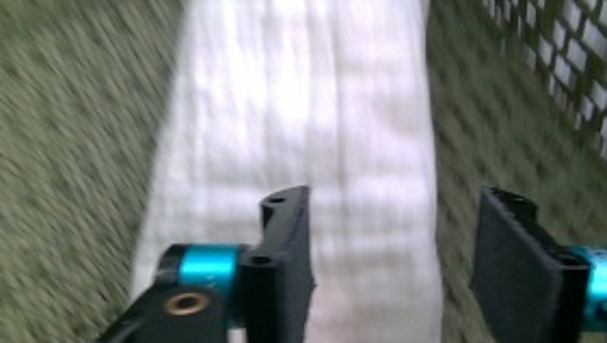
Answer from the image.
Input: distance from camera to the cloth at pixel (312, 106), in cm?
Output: 16.8 centimeters
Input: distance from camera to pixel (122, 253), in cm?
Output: 15.6 centimeters
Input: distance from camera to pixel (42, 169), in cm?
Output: 16.7 centimeters
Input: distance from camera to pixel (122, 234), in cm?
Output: 15.9 centimeters
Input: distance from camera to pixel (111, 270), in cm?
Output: 15.4 centimeters
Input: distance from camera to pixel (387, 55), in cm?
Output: 17.1 centimeters
